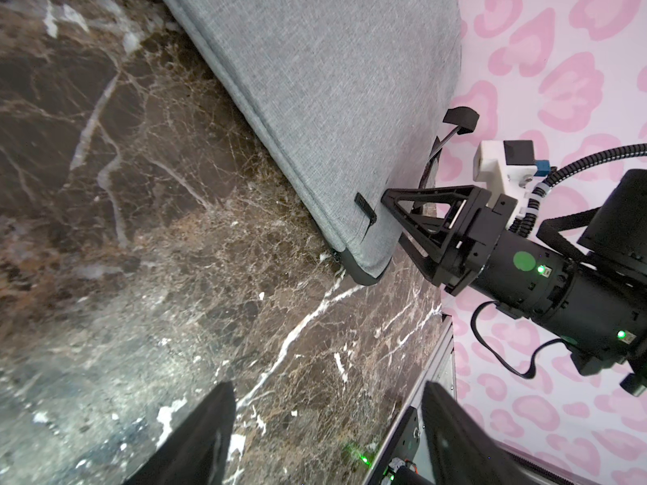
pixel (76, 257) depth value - 110mm
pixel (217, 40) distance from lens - 126mm
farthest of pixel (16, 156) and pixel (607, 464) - pixel (607, 464)
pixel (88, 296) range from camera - 113mm
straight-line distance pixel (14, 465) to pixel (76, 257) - 73mm
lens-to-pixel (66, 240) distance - 107mm
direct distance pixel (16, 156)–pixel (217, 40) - 88mm
